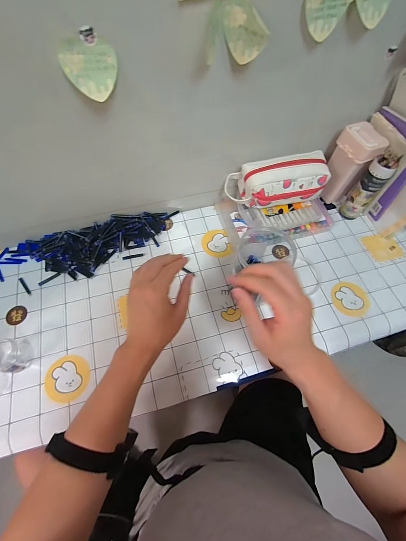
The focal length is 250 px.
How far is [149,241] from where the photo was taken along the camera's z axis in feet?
1.97

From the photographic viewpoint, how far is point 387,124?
0.53 meters

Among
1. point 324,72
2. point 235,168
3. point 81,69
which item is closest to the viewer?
point 81,69

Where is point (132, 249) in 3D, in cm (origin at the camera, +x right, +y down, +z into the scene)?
(-16.5, -4.9, 58.9)

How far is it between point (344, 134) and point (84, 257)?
62.8cm

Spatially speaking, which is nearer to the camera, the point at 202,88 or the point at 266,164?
the point at 202,88

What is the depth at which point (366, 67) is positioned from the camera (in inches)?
18.36

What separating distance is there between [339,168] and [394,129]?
116 millimetres

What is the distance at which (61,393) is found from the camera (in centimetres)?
44.3

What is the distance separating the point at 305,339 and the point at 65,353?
0.43 metres

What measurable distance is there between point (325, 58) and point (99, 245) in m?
0.55

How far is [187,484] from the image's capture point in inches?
14.57

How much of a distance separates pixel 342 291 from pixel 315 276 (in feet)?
0.21

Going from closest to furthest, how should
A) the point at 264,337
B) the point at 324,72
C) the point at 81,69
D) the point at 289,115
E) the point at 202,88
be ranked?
the point at 264,337
the point at 81,69
the point at 202,88
the point at 324,72
the point at 289,115

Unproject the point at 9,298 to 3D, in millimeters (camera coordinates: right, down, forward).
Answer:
(-403, 58, 526)

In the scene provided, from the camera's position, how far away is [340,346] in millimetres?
507

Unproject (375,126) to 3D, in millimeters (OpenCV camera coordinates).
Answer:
(374, -313, 547)

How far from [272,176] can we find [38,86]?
0.43m

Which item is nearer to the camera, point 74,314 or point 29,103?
point 29,103

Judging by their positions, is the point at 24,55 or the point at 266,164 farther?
the point at 266,164

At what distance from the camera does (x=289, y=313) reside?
0.29 m

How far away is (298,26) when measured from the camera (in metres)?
0.37

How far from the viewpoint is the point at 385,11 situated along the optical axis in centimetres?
37.5
